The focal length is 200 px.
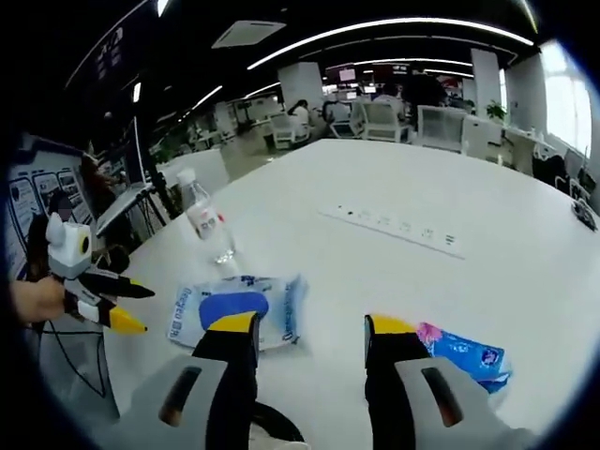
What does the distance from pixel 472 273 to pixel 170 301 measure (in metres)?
0.500

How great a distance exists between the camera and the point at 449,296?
19.8cm

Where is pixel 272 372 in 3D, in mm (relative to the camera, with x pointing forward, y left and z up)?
(173, 40, -159)

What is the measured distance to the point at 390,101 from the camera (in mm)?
1797

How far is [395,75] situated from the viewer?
2.078 m

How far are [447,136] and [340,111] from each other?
1957 millimetres

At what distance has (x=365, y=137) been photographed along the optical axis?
228.2cm

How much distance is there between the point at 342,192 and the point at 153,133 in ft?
19.085

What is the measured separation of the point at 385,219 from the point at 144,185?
2.288ft

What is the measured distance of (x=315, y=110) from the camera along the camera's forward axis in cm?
309.0

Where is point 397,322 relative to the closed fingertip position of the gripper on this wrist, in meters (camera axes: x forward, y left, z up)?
(-0.042, -0.033, 0.007)

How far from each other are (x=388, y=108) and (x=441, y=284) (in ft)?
7.635

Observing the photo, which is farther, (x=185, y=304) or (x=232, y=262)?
(x=232, y=262)

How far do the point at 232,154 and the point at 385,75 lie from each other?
3948mm

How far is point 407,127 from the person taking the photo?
202.7cm

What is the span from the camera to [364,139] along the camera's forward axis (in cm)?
229.6

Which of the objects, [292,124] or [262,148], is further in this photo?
[262,148]

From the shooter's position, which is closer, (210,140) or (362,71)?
(362,71)

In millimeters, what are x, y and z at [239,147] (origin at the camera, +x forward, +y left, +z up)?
(4597, 1795, 2098)

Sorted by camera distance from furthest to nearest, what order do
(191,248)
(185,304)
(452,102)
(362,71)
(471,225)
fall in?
(452,102) > (362,71) > (191,248) > (471,225) > (185,304)

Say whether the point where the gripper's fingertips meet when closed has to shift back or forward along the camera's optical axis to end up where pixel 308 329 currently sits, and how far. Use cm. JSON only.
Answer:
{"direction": "forward", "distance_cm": 8.6}

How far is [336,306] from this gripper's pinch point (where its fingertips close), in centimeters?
11.6

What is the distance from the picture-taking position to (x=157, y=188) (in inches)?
24.23

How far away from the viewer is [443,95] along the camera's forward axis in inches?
57.25

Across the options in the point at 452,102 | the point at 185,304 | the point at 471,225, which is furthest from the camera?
the point at 452,102

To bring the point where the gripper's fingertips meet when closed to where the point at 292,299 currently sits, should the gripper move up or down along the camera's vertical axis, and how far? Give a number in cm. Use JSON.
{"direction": "down", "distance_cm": 3.0}

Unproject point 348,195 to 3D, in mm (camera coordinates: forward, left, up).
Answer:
(448, -91, 77)
